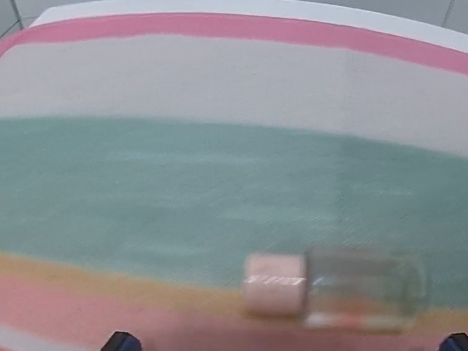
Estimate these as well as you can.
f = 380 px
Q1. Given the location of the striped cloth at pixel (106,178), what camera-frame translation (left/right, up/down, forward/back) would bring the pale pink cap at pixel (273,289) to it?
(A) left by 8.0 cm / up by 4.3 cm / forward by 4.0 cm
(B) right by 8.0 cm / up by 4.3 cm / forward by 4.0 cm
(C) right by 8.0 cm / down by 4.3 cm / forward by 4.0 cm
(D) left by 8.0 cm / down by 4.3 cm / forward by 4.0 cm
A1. (A) left by 8.0 cm / up by 4.3 cm / forward by 4.0 cm

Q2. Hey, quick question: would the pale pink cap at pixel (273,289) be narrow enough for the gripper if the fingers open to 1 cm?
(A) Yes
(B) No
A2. (B) No

